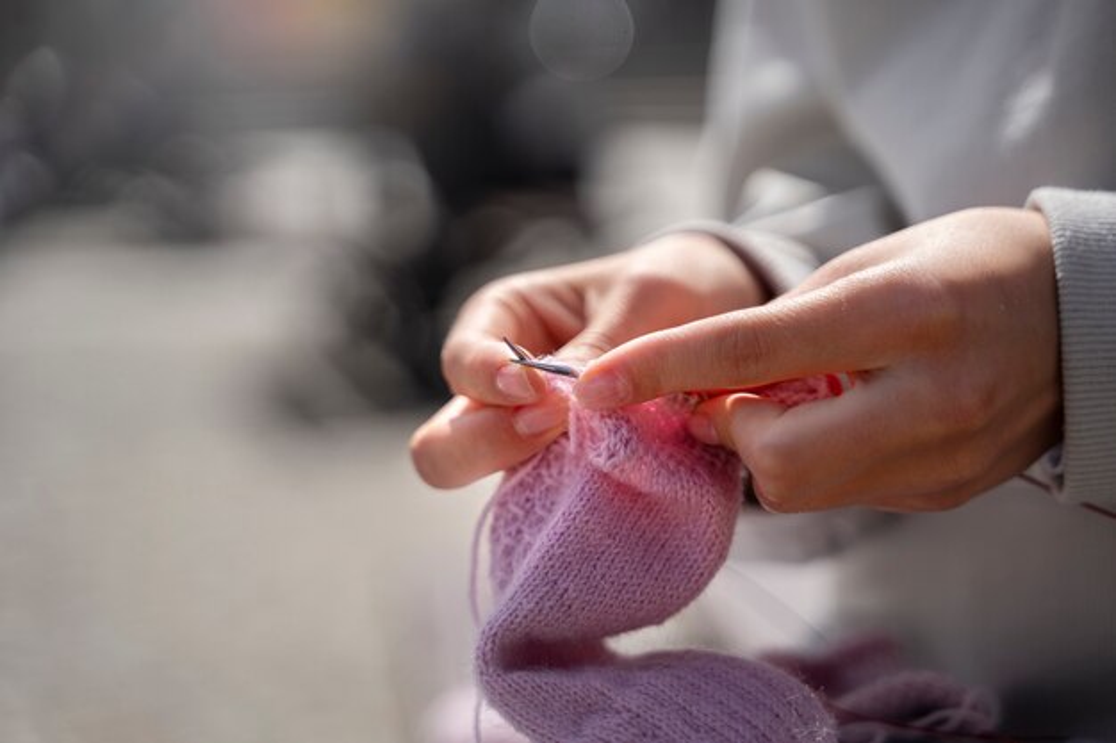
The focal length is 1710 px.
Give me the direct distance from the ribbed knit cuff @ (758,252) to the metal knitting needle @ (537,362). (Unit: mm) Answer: 108 mm
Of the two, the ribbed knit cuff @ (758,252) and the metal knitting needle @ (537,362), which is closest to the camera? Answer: The metal knitting needle
